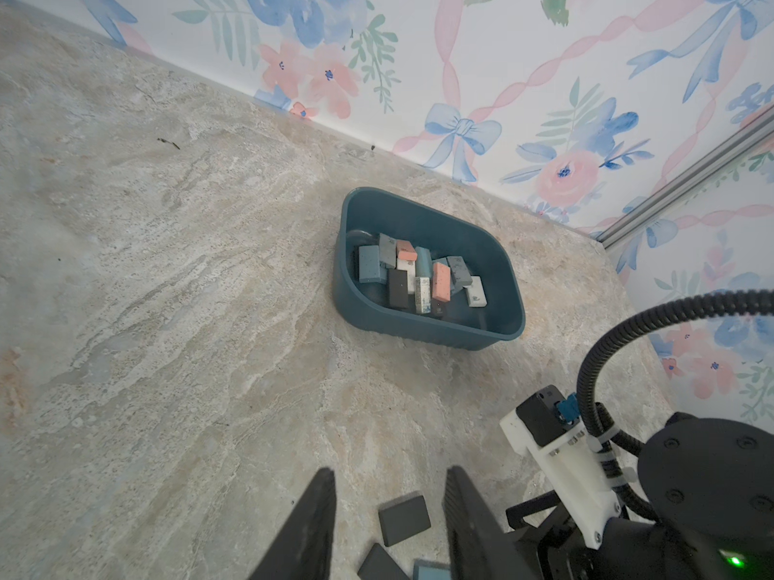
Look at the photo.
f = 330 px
Is the gripper lined up with the dark teal plastic storage box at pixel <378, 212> to within 0.9 centimetres? (yes/no) -> No.
Could you estimate how far the black eraser at pixel <404, 520> is from the fingertips of the gripper? Measure in centimeters. -> 23.1 centimetres.
to reach the pink eraser at pixel <442, 272> do the jaws go right? (yes/no) -> Yes.
left shift needed to align gripper with the white eraser at pixel <474, 291>? (yes/no) -> No.
How far in front of the end effector tip, along its axis, is the pink eraser at pixel <442, 272>? Measure in centimeters. -> 32.6 centimetres.
Along the approach vector, what's the offset from the TCP to the white eraser at pixel <474, 291>? Measure in centimeters. -> 35.8 centimetres.
